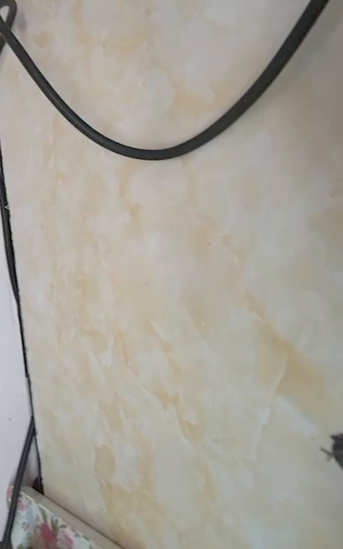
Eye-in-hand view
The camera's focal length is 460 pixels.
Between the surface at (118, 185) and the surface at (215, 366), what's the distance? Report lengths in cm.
13.8
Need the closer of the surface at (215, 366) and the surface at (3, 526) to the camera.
surface at (215, 366)
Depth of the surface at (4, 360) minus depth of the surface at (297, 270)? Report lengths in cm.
24.6
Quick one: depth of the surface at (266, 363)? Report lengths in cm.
28.0
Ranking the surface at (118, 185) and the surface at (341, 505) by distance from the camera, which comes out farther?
surface at (118, 185)
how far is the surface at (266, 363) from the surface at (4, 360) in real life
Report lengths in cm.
31.4
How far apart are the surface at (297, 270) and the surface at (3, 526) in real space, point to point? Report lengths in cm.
43.0
